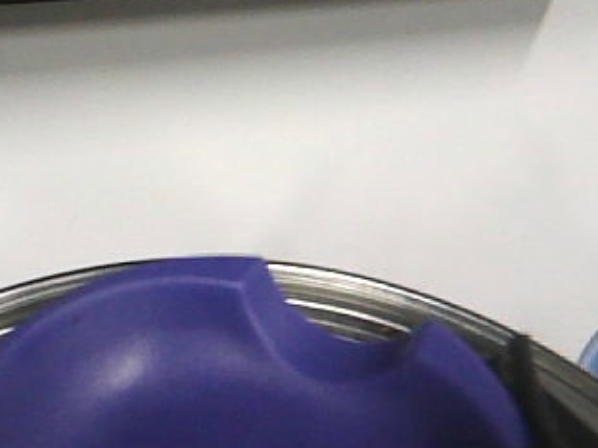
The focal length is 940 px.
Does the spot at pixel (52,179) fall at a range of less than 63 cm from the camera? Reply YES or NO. YES
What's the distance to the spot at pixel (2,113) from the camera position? 38.5 cm
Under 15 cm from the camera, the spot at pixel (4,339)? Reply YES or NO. YES
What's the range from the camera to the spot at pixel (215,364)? 10.0 cm
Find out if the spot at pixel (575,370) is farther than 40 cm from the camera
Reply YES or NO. NO
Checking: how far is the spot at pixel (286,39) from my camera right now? 43.4 cm
